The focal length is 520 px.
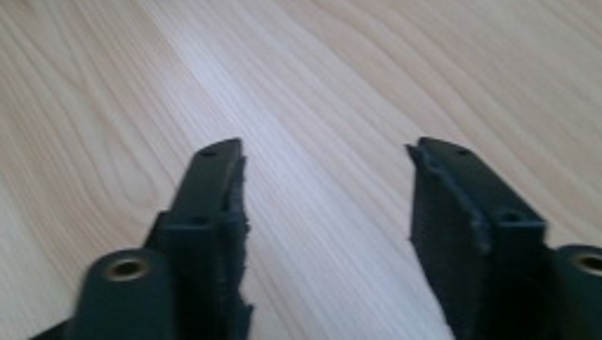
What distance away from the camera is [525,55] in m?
0.234

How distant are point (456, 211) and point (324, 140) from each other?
11.0 cm

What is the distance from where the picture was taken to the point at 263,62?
0.202m

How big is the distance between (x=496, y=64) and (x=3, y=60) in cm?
20.0

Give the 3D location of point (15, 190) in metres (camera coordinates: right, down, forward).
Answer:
(-0.089, 0.006, 0.157)

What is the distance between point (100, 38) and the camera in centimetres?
19.3

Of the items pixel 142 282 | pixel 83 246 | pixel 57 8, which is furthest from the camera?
pixel 57 8

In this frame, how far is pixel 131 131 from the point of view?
0.573 ft

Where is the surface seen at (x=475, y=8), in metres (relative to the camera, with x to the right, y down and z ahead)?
(0.084, -0.078, 0.246)

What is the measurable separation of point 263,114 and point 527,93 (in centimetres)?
11.7

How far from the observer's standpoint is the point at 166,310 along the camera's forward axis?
0.200 ft

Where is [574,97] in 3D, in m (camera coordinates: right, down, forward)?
(0.120, -0.032, 0.226)

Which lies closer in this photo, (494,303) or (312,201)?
(494,303)

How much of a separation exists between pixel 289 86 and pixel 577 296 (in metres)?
0.148

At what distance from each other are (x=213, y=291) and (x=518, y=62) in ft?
0.666

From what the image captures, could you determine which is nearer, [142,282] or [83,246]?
[142,282]

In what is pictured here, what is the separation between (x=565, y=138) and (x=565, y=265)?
0.162 metres

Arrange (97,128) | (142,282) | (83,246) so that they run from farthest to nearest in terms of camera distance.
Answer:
(97,128) → (83,246) → (142,282)

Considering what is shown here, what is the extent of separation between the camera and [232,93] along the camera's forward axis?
0.627ft

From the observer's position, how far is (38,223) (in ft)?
0.504

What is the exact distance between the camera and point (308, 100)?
7.73 inches

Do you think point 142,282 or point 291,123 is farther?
point 291,123

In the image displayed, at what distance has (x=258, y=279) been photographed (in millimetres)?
159
